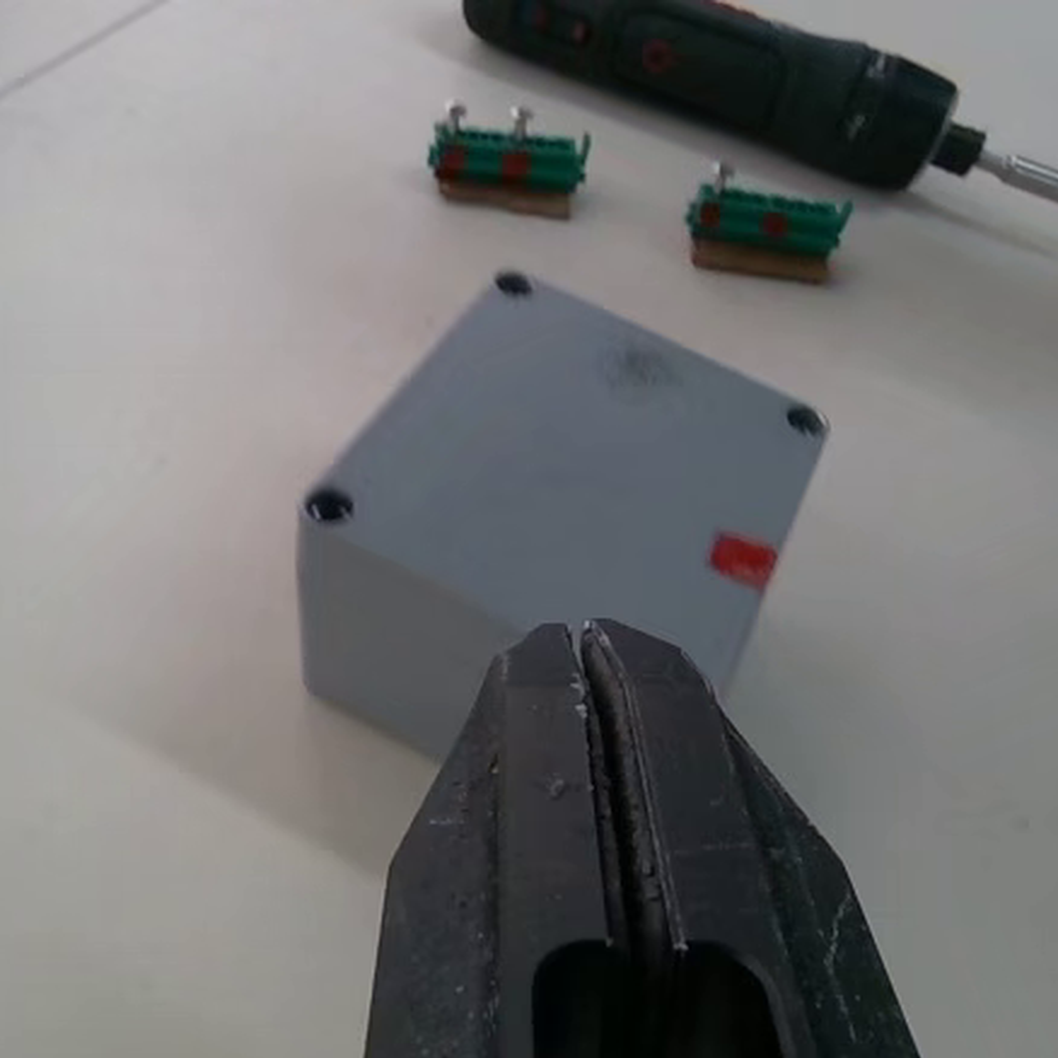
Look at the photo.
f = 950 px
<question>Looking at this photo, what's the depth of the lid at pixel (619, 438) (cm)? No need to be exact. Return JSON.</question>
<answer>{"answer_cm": 17}</answer>
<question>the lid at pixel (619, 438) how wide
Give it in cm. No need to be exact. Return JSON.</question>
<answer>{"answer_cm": 7}</answer>
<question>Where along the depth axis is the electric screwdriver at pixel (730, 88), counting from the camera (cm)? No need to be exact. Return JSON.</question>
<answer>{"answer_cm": 31}</answer>
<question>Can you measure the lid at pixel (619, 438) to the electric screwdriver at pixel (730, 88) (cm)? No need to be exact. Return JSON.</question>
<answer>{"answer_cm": 21}</answer>
